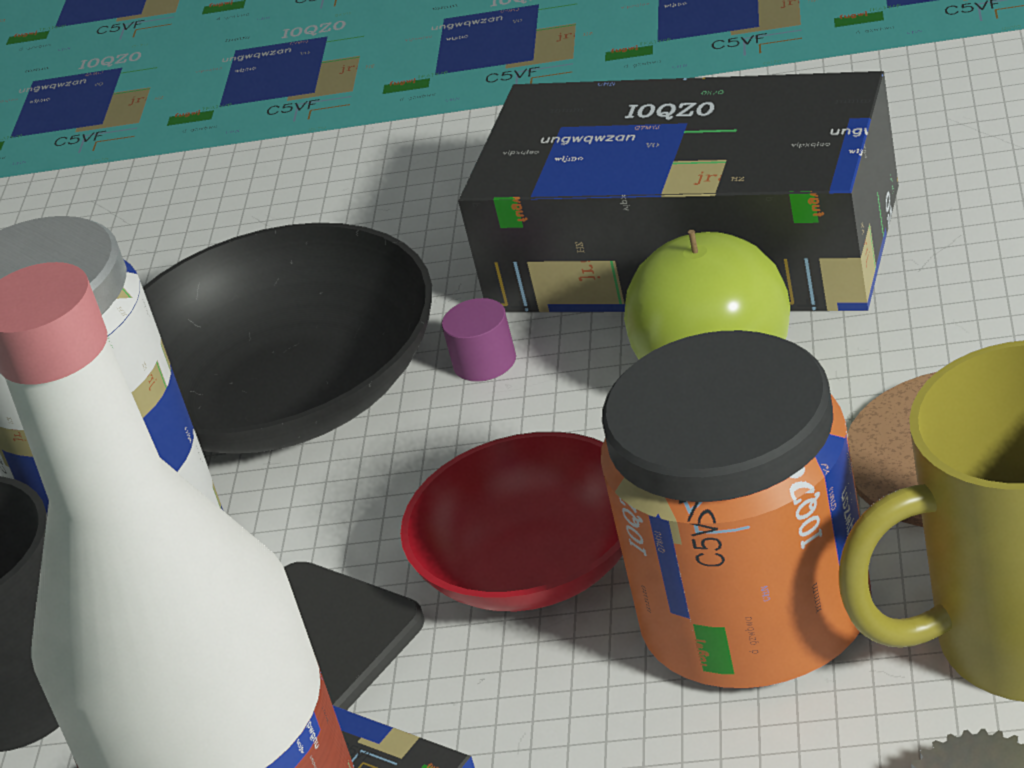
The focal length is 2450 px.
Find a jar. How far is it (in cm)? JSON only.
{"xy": [732, 506], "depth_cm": 83.5}
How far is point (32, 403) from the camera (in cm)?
63.6
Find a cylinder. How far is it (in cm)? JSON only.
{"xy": [479, 339], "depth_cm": 105.6}
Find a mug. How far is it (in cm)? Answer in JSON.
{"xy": [959, 522], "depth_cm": 82.0}
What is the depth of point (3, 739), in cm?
94.0
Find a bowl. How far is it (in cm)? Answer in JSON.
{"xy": [289, 330], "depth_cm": 112.3}
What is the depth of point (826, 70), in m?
1.21
